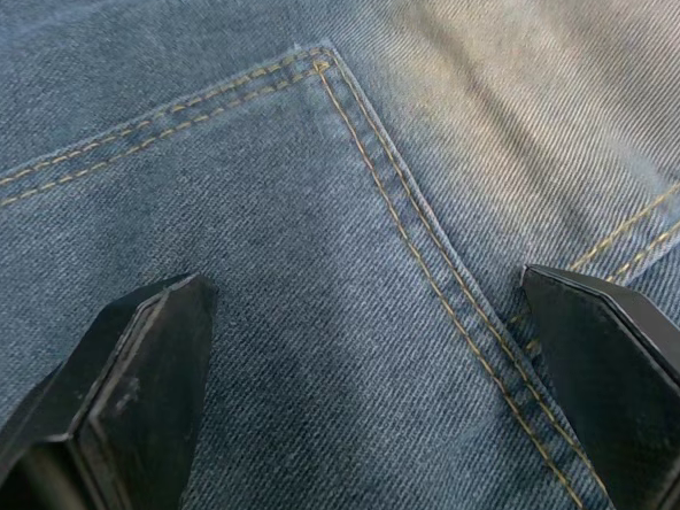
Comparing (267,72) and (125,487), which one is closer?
(125,487)

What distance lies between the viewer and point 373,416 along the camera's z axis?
9.1 cm

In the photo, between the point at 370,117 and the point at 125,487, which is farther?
the point at 370,117

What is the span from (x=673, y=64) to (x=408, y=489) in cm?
12.9

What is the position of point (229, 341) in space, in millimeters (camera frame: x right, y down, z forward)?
(-23, 18, 94)

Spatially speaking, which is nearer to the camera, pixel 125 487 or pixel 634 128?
pixel 125 487

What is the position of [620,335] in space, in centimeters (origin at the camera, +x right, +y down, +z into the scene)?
(4.3, 1.2, 6.9)

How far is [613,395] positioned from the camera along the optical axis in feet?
0.235

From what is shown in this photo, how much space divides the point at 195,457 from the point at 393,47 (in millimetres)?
110

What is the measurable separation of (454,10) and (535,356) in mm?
94

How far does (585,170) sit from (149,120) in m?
0.109

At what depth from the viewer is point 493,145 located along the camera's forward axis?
0.111 meters

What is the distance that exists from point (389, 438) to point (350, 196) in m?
0.053

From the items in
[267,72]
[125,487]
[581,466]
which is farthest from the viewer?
[267,72]

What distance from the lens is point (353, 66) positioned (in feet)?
0.384

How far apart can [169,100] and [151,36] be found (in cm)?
2.0

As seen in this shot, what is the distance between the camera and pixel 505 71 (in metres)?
0.120

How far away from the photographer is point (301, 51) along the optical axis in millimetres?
118

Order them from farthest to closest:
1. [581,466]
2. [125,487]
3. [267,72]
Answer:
1. [267,72]
2. [581,466]
3. [125,487]

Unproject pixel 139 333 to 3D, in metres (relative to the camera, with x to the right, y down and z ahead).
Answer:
(-0.030, 0.012, 0.067)

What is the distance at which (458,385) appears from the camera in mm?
94

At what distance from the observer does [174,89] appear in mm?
115

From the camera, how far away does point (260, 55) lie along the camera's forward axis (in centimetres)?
11.8
